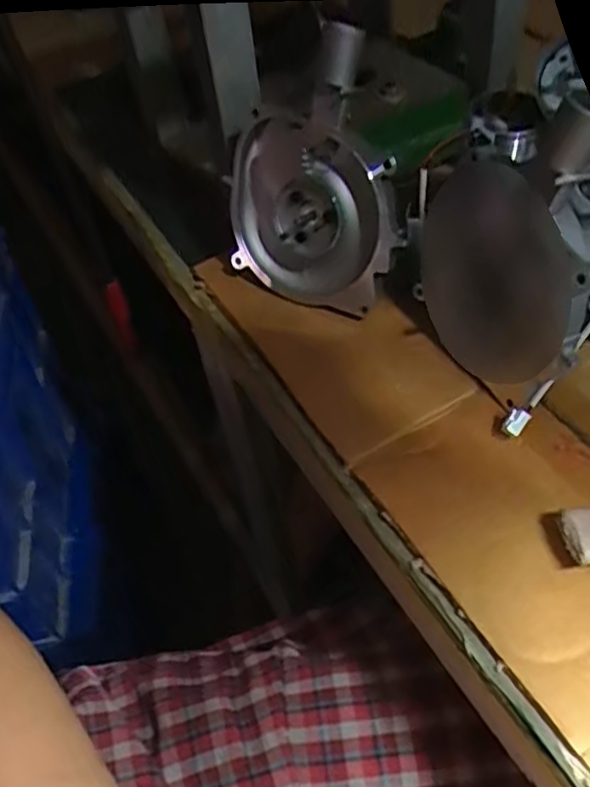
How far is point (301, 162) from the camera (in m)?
0.431
